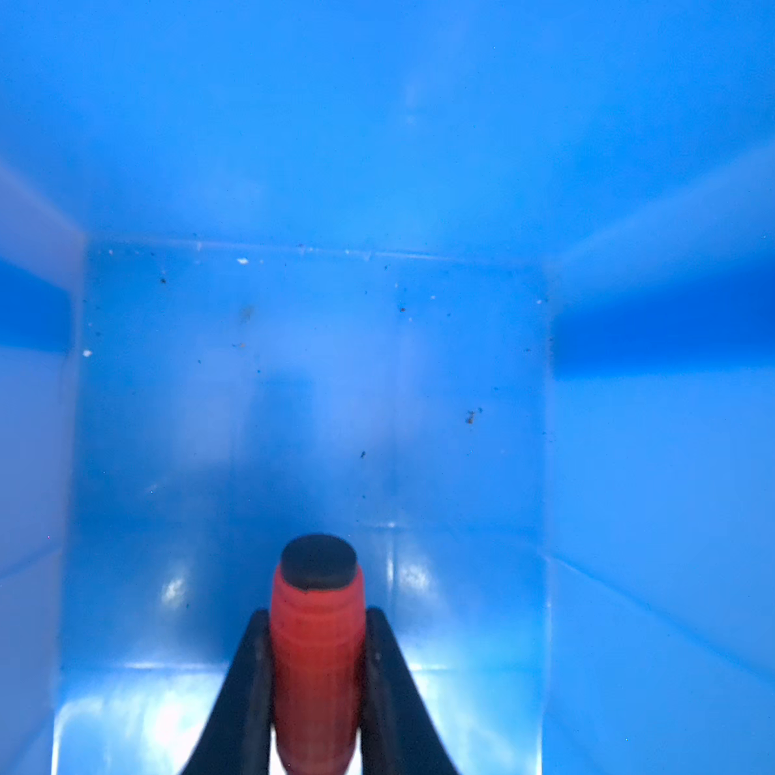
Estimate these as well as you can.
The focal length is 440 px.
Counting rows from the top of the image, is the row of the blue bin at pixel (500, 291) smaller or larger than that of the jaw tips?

Smaller.

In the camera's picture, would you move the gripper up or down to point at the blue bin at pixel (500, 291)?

Up.

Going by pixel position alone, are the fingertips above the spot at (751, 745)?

Yes.

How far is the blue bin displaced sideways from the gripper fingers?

Right: 4.9 cm.

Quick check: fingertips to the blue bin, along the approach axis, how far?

About 5.4 cm.

